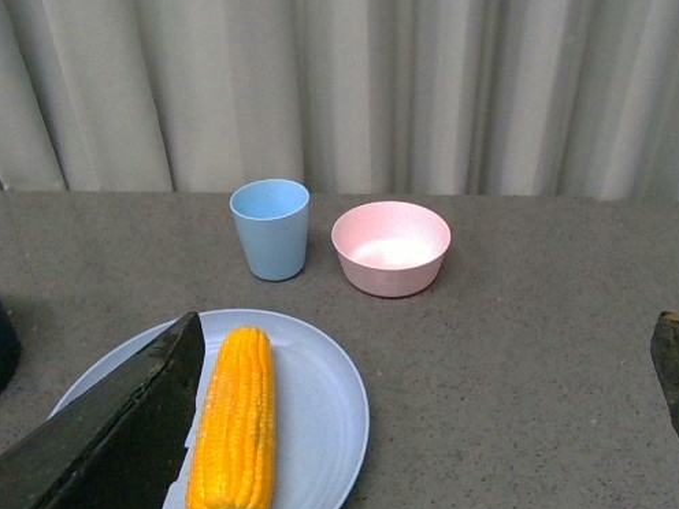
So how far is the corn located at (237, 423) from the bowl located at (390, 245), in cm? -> approximately 28.8 centimetres
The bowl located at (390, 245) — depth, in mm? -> approximately 601 millimetres
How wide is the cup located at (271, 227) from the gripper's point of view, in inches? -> approximately 2.6 inches
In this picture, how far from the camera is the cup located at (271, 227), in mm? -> approximately 510 millimetres
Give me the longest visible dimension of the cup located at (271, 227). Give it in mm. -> approximately 105 millimetres
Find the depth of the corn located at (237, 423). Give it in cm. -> approximately 35.2 centimetres
